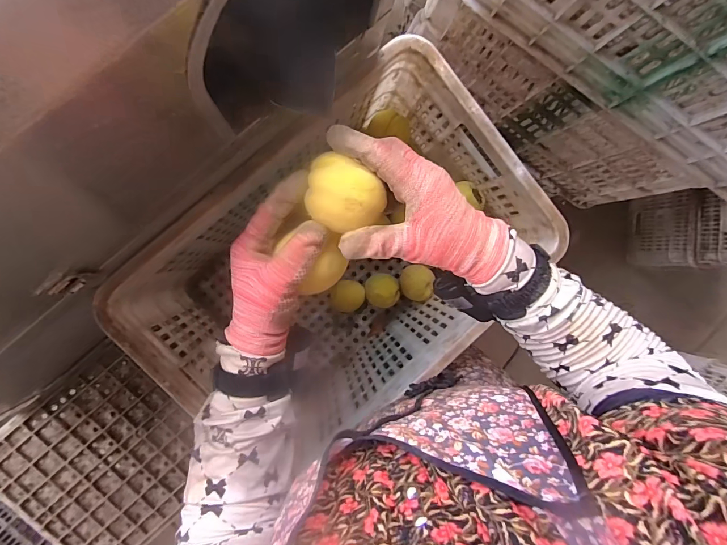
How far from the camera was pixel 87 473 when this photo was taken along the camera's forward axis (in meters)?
0.722

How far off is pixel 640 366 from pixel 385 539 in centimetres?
24.3

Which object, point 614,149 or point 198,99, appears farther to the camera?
point 614,149

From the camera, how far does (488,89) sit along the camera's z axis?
65.9cm

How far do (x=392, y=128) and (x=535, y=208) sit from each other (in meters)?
0.282

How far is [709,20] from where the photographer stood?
366 mm

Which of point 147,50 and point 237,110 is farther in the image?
point 237,110

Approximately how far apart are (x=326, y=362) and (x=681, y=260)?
1.724 metres

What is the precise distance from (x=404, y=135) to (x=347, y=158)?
41.7 cm

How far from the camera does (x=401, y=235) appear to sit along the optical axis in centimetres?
29.5

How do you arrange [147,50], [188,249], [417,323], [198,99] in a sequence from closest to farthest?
[147,50], [198,99], [188,249], [417,323]

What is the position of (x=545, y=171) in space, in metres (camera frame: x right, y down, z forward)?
(0.385, -0.214, 0.782)

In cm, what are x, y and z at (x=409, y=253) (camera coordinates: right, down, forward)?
(3.7, -1.5, 30.0)

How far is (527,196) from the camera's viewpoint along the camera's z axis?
0.515 m

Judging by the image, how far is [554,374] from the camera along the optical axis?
14.35 inches

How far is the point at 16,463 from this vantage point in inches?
27.57

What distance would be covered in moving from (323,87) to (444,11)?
0.309 m

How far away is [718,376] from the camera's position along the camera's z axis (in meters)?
1.317

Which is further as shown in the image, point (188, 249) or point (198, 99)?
point (188, 249)

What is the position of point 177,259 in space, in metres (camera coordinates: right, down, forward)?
(-0.257, -0.018, 0.512)

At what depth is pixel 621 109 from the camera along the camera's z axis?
19.99 inches

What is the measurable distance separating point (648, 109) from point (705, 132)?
0.247 ft

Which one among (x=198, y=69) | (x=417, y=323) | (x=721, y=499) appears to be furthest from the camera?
(x=417, y=323)
